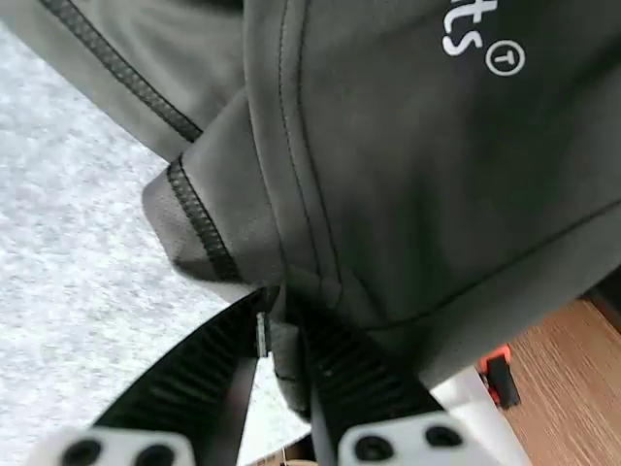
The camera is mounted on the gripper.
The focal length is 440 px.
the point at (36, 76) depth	0.137 m
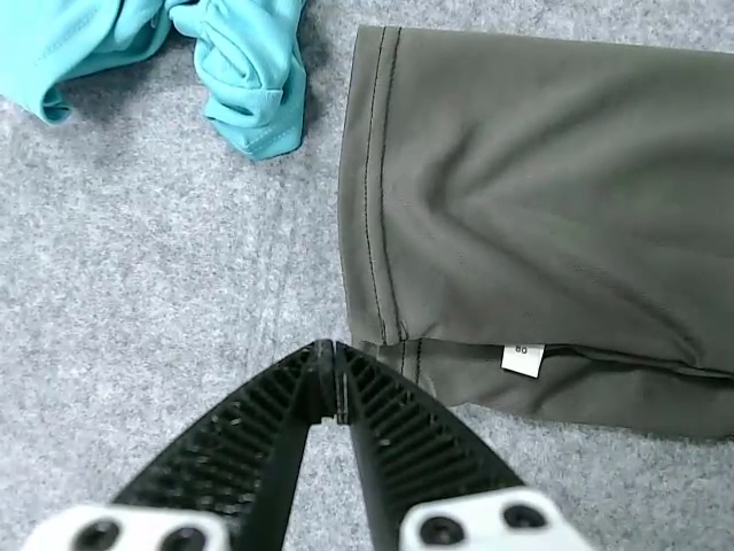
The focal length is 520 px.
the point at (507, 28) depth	0.232 m
